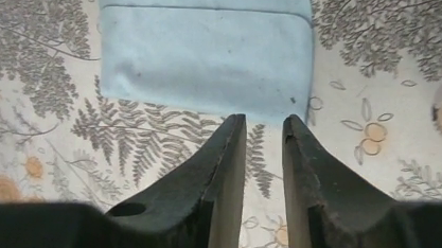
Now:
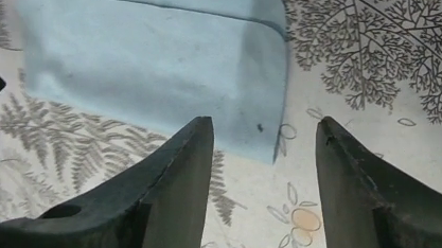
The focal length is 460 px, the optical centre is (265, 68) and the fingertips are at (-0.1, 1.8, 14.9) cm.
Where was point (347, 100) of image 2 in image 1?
[361, 70]
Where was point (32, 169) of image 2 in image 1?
[98, 167]
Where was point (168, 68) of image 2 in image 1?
[219, 59]
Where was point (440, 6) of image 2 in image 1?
out of view
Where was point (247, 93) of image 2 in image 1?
[283, 73]
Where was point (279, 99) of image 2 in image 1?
[307, 75]
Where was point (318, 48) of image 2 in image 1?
[337, 30]
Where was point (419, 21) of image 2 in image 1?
[411, 0]
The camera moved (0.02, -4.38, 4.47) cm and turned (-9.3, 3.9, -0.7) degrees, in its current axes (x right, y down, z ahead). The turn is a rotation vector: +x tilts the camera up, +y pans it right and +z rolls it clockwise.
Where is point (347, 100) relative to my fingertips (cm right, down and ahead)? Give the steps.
Match in image 1: (361, 70)
Lens distortion: small
Corrected for the turn = (361, 70) rotated by (9.3, -3.9, 0.7) degrees = (330, -4)
Parallax in y = -4 - 100 = -104 px
Pixels from centre = -4 - 68 = -72 px
Depth = (focal length * move down - pixels from centre * move ahead) / parallax = (460 * (-4.38) - (-72) * 4.47) / (-104) = (-2014.8 - (-321.84)) / (-104) = -1692.96 / (-104) = 16.3 cm
Right of the camera = (x - centre x) * depth / focal length = (347 - 265) * 16.3 / 460 = 2.9 cm
Down from the camera = (y - centre y) * depth / focal length = (100 - 68) * 16.3 / 460 = 1.1 cm
Offset = (right, down, depth) - fingertips = (2.9, 1.1, 16.3) - (-0.1, 1.8, 14.9) = (3.0, -0.7, 1.4) cm
Is that point where the fingertips would close? maybe
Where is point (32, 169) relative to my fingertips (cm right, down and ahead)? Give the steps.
Match in image 1: (98, 167)
Lens distortion: small
Corrected for the turn = (98, 167) rotated by (9.3, -3.9, 0.7) degrees = (65, 90)
Parallax in y = 90 - 169 = -79 px
Pixels from centre = 90 - 68 = 22 px
Depth = (focal length * move down - pixels from centre * move ahead) / parallax = (460 * (-4.38) - 22 * 4.47) / (-79) = (-2014.8 - 98.34) / (-79) = -2113.14 / (-79) = 26.7 cm
Right of the camera = (x - centre x) * depth / focal length = (32 - 265) * 26.7 / 460 = -13.5 cm
Down from the camera = (y - centre y) * depth / focal length = (169 - 68) * 26.7 / 460 = 5.9 cm
Offset = (right, down, depth) - fingertips = (-13.5, 5.9, 26.7) - (-0.1, 1.8, 14.9) = (-13.4, 4.1, 11.8) cm
Is that point where the fingertips would close? no
